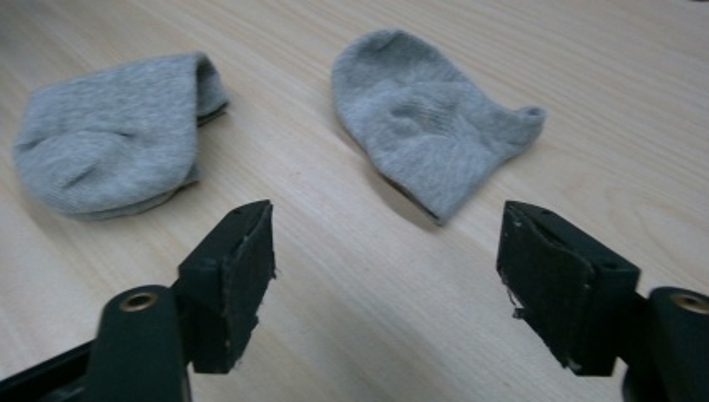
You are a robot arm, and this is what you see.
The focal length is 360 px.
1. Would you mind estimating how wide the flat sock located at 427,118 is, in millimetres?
93 millimetres
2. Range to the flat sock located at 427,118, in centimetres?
17.3 centimetres
